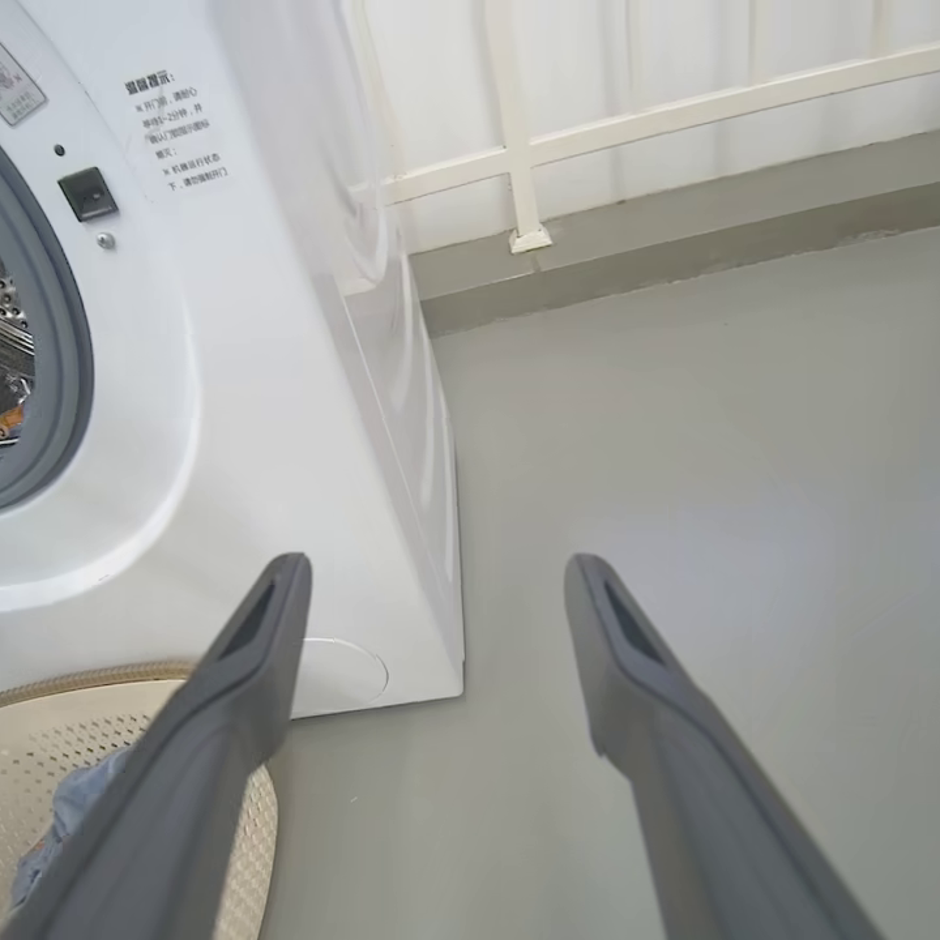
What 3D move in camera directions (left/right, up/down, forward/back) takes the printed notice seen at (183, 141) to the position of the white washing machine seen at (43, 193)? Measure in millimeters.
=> Left: 78 millimetres; down: 9 millimetres; forward: 30 millimetres.
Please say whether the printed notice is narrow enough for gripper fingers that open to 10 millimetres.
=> No.
